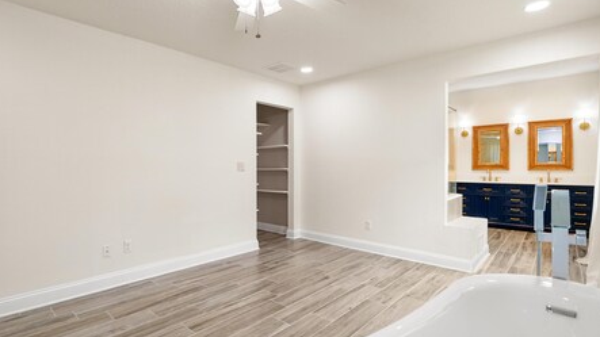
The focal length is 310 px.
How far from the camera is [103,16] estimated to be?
8.09ft

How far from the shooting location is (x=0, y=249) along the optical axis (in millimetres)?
2197

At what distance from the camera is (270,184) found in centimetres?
545

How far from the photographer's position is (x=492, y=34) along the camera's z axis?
315 centimetres

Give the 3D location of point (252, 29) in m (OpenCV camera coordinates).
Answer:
(-0.47, -1.34, 2.83)

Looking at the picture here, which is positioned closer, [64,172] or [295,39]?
[64,172]

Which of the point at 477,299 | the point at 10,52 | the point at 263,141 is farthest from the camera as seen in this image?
the point at 263,141

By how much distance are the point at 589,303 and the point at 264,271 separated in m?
2.53

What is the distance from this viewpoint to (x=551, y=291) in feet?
5.82

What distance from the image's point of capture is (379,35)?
3092 millimetres

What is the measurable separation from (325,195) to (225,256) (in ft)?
5.70

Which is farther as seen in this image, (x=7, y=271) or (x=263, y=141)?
(x=263, y=141)

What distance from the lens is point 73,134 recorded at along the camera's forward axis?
2562mm

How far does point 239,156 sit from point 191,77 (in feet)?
3.80

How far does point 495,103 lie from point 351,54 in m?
3.87

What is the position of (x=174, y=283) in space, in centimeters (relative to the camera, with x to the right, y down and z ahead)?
(-125, 112, 297)

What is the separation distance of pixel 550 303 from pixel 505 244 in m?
3.49

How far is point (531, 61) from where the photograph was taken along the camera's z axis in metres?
3.14

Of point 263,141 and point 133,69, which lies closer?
point 133,69

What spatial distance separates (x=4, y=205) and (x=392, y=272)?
11.8 ft

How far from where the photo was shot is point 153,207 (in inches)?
124

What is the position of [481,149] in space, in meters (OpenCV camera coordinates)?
(3.42, -0.39, 6.24)

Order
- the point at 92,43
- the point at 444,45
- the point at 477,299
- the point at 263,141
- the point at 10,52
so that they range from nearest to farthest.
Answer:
the point at 477,299, the point at 10,52, the point at 92,43, the point at 444,45, the point at 263,141
